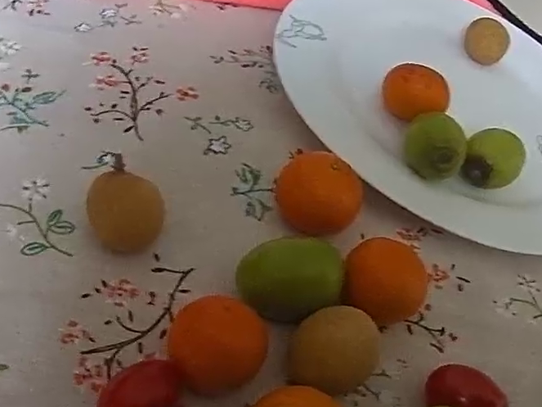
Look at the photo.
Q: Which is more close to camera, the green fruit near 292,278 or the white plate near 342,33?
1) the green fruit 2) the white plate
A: 1
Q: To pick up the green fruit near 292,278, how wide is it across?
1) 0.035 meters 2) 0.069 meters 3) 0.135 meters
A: 1
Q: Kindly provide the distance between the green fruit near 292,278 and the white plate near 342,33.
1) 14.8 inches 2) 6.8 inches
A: 2
